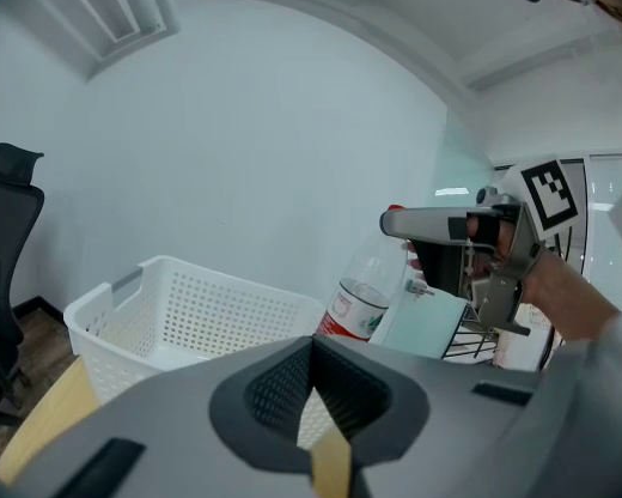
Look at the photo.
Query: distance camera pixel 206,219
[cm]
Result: ~76.6 cm
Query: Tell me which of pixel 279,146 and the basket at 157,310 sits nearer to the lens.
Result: the basket at 157,310
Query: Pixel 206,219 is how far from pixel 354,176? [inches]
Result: ~31.2 in
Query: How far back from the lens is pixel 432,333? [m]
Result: ~1.270 m
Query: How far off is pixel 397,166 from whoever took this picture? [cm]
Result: ~100.7 cm
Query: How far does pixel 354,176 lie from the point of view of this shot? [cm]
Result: ~93.7 cm
